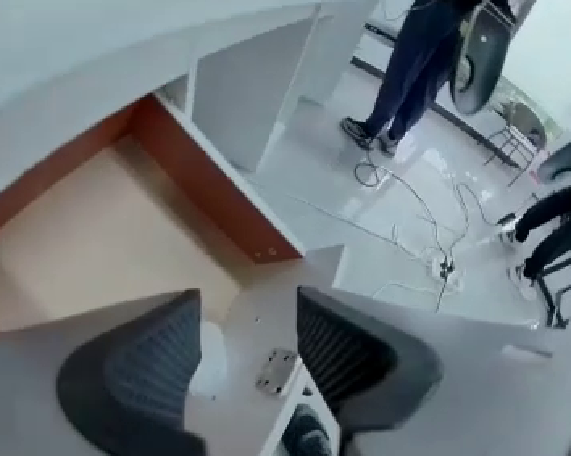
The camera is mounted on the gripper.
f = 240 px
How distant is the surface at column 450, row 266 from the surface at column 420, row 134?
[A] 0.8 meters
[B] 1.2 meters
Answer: B
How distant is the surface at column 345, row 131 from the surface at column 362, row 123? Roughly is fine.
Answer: 0.1 meters
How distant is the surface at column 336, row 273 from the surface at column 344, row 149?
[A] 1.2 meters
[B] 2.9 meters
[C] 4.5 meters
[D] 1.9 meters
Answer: A
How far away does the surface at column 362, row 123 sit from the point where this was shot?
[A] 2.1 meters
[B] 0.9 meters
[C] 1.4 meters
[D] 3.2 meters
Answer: C
